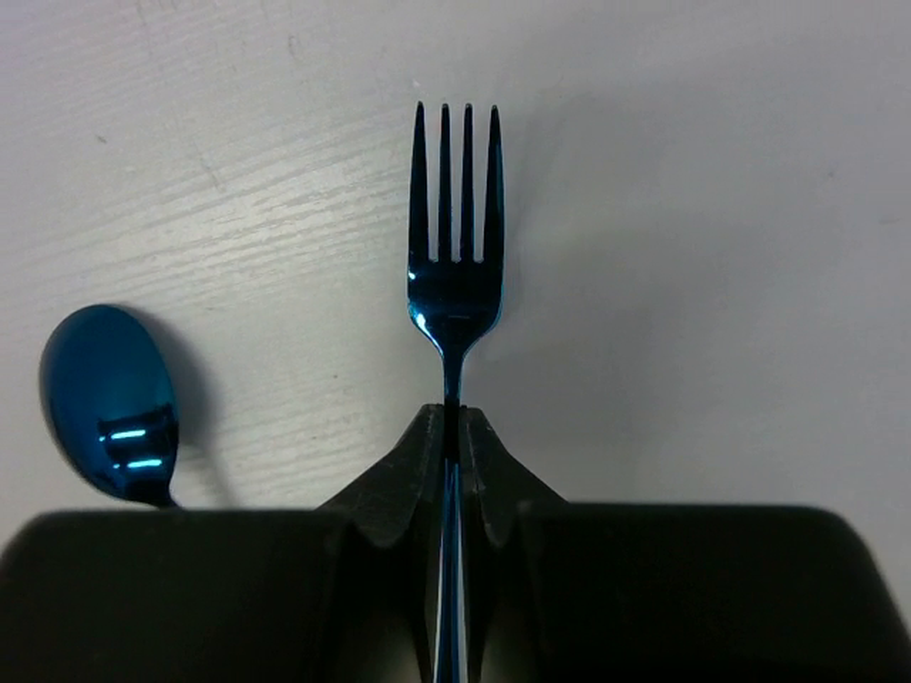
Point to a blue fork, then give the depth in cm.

(456, 272), 13.8 cm

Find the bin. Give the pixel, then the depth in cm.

bin not found

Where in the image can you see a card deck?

no card deck in view

